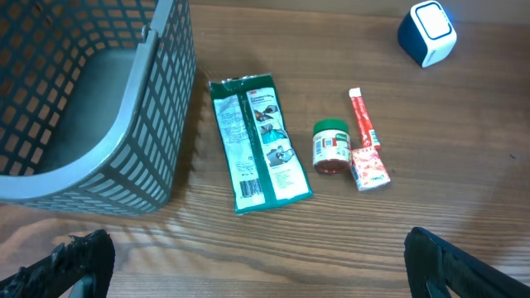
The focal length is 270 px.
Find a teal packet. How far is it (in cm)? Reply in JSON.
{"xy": [267, 173], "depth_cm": 48.6}
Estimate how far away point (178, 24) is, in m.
0.360
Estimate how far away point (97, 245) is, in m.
0.078
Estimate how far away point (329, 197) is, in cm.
48.7
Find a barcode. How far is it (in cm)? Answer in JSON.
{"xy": [251, 187], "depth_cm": 47.3}
